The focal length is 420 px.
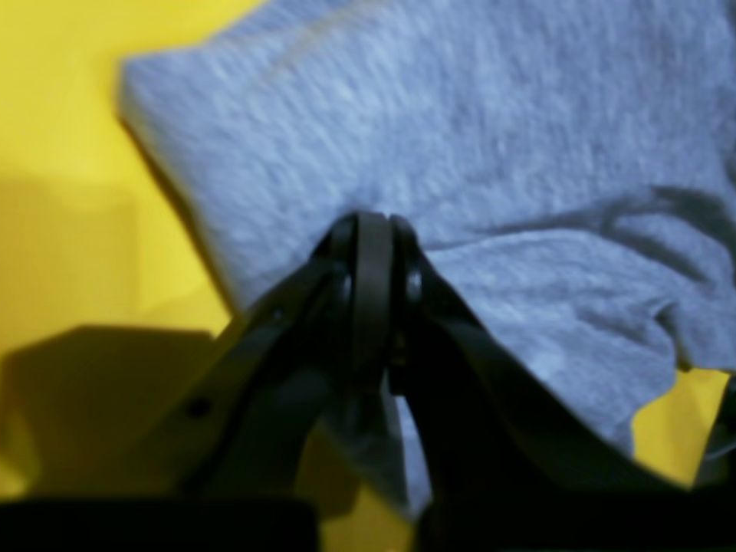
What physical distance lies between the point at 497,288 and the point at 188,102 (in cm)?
10.8

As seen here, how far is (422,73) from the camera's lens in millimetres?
115

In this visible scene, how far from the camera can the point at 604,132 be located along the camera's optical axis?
148 mm

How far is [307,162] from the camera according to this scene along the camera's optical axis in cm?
10.2

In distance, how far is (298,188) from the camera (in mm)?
103

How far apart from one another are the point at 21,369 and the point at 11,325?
0.010 m

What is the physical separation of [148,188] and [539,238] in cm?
12.9

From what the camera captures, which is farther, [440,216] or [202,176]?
[440,216]

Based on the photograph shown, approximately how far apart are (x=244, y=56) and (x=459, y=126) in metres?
0.064

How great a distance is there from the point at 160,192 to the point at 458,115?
3.44 inches

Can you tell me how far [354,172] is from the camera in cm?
10.9

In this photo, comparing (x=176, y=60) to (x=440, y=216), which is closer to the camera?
(x=176, y=60)

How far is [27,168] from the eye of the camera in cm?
9.7

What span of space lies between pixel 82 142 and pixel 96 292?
0.037 m

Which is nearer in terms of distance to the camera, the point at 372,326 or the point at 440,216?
the point at 372,326

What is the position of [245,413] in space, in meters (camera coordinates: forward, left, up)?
(0.064, 0.019, -0.021)

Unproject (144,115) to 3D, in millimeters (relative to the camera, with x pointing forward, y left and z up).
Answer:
(97, 52, 38)

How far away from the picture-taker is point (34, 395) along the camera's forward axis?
0.307ft

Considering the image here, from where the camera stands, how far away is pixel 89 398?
9.8 cm

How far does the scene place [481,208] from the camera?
0.140 m

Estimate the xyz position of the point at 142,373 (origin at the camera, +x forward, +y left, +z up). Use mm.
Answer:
(104, 57, -25)
